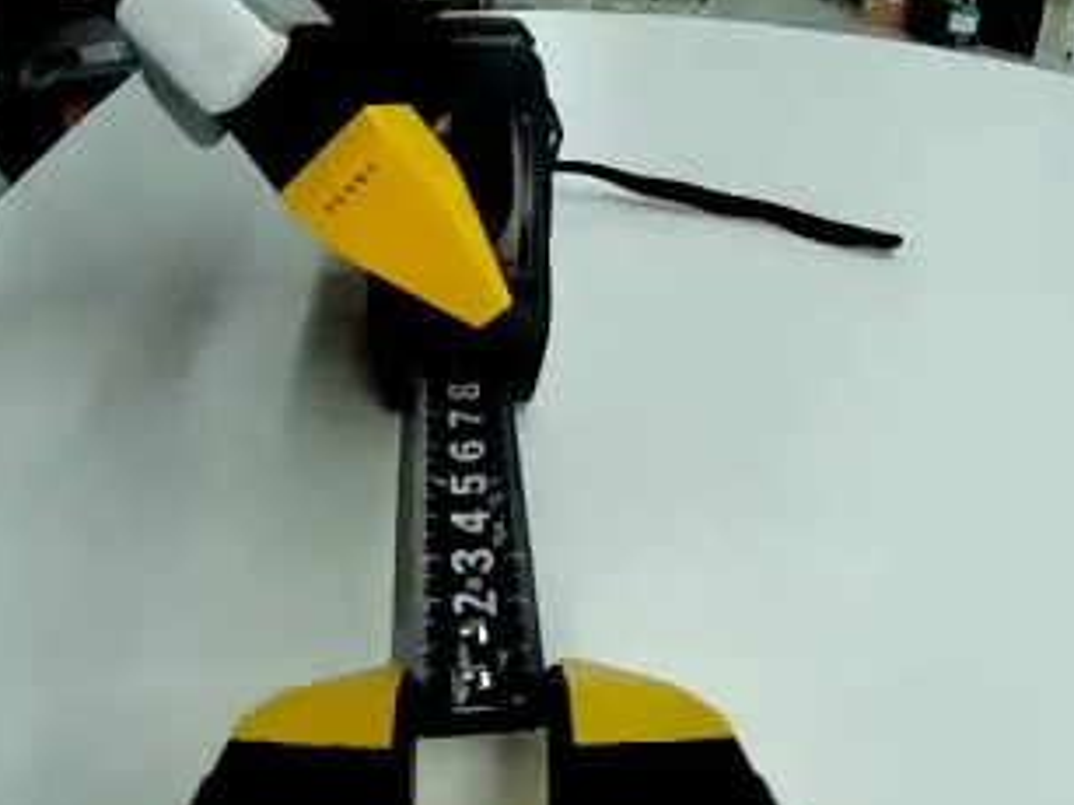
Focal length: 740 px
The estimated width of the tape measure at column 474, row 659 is 2.5 cm.
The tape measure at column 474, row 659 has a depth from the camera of 11.8 cm.
